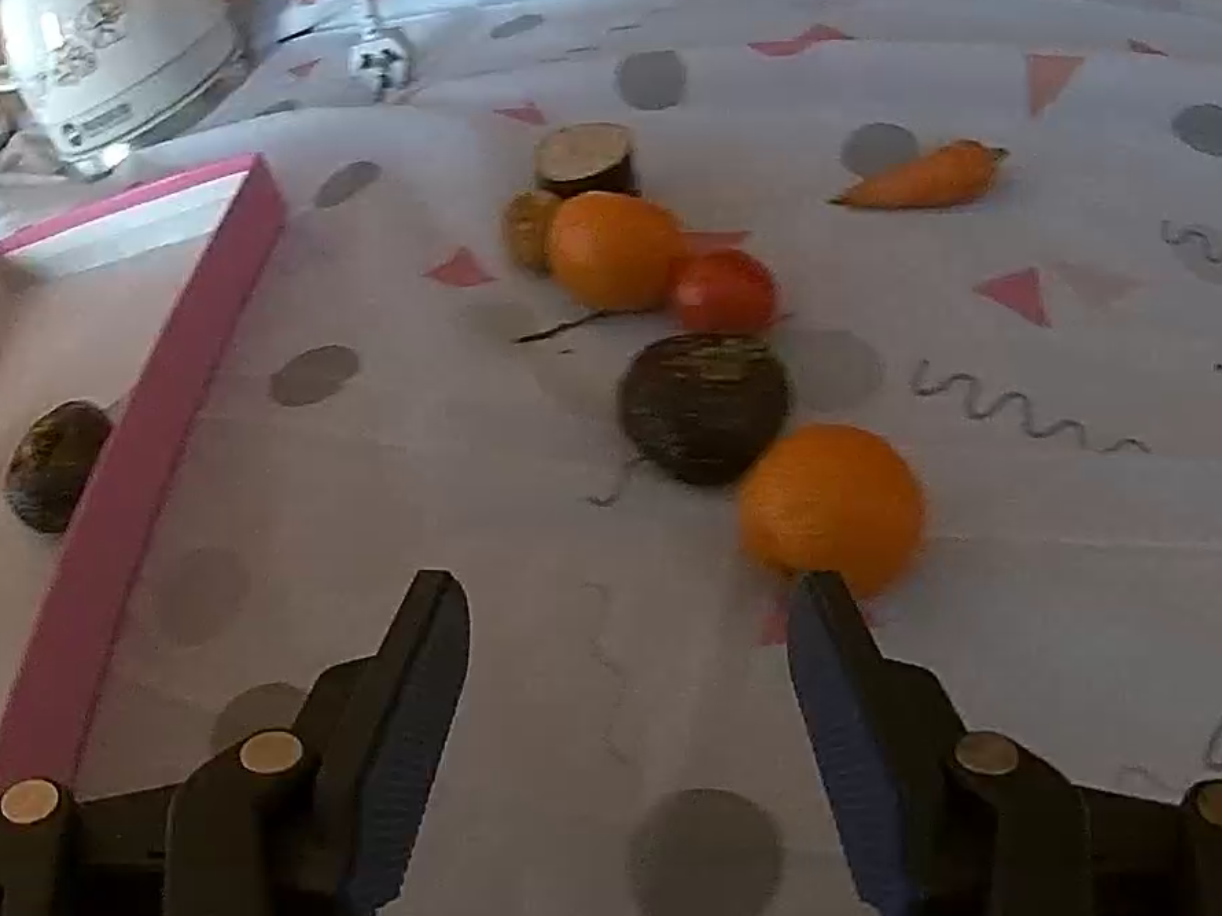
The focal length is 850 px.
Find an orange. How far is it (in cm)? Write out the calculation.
Location: (831, 499)
Edge pixels: (746, 475), (921, 532)
Size in pixels = √((921 - 746)² + (532 - 475)²) = 184 px
Physical size ≈ 3.9 cm
Distance = focal length × physical size / size in pixels = 850 × 3.9 / 184 = 18.0 cm
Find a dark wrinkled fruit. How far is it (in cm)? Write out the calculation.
Location: (700, 400)
Edge pixels: (618, 409), (787, 409)
Size in pixels = 787 - 618 = 169 px
Physical size ≈ 4.2 cm
Distance = focal length × physical size / size in pixels = 850 × 4.2 / 169 = 21.1 cm
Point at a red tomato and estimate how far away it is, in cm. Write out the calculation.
Location: (724, 294)
Edge pixels: (672, 291), (776, 291)
Size in pixels = 776 - 672 = 104 px
Physical size ≈ 2.9 cm
Distance = focal length × physical size / size in pixels = 850 × 2.9 / 104 = 23.7 cm
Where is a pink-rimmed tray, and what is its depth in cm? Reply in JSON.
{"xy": [29, 326], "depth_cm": 32.5}
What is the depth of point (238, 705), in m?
0.179
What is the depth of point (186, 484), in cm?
23.4
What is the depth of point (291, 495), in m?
0.225
